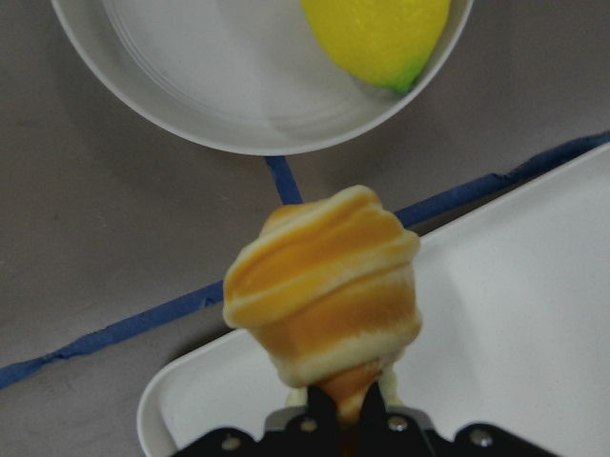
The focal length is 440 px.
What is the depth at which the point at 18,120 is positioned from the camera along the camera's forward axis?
0.220 metres

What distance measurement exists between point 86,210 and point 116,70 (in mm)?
72

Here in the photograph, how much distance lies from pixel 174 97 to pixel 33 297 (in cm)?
12.5

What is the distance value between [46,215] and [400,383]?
0.203 metres

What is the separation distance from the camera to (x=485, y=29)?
0.229 meters

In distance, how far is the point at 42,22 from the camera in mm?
219

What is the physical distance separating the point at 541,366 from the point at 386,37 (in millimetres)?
189

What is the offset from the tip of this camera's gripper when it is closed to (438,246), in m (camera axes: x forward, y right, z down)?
(0.071, 0.056, -0.049)

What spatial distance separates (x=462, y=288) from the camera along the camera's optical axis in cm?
23.3

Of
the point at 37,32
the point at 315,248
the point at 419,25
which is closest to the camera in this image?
the point at 315,248

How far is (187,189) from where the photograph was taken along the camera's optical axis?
0.741 feet

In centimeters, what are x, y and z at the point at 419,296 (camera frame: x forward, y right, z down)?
(23.3, 5.8, 3.8)

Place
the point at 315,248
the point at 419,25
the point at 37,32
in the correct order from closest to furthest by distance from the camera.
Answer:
the point at 315,248
the point at 419,25
the point at 37,32

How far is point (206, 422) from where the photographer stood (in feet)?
0.754

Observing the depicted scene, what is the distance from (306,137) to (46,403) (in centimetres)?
19.1

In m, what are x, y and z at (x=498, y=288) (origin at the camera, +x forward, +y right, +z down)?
(0.234, 0.100, 0.034)

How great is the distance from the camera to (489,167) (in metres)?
0.232

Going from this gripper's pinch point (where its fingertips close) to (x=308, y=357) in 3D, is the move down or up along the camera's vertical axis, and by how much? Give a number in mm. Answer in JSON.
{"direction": "up", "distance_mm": 23}

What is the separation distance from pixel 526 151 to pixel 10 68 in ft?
0.879

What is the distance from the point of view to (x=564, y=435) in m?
0.240

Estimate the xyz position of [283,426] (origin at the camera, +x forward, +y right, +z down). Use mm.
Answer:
(116, -7, 53)

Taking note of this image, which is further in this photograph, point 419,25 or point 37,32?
point 37,32

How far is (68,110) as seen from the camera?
0.726ft

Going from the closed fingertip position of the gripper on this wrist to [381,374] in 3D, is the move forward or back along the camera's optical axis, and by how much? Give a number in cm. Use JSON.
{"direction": "back", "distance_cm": 2.8}

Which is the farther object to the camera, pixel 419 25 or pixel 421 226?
pixel 421 226

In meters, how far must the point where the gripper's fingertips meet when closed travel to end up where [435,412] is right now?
0.103
